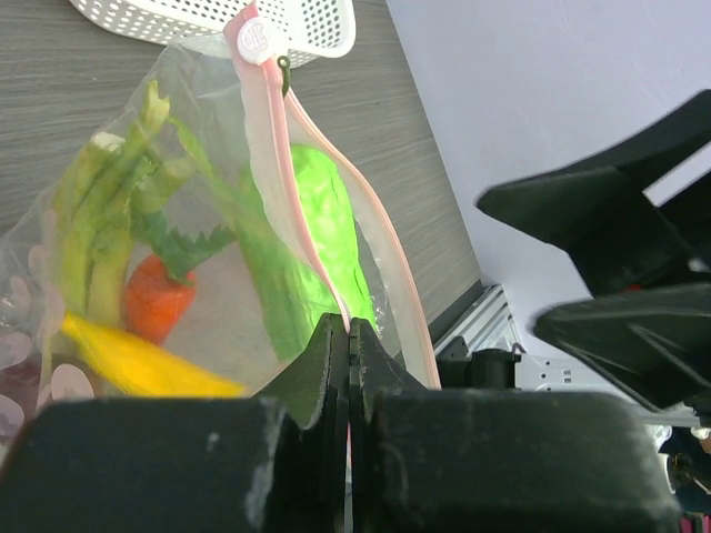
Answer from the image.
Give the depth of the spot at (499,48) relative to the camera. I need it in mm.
757
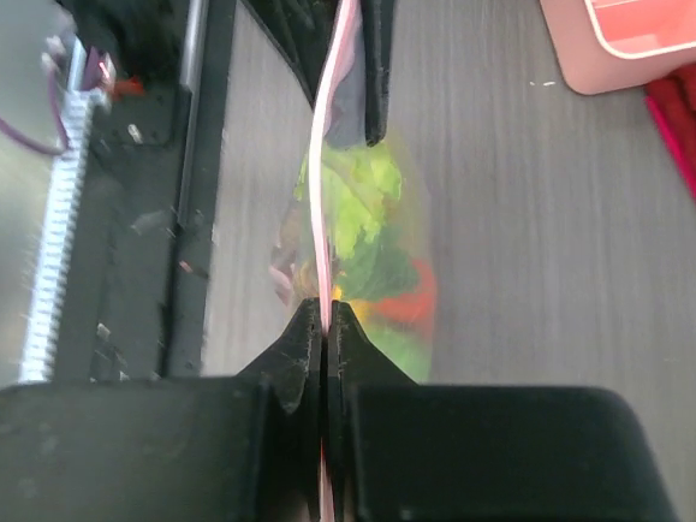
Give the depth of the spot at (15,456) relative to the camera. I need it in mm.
31
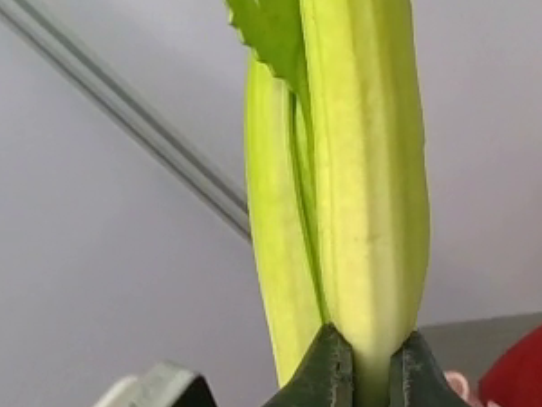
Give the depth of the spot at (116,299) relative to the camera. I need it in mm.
733
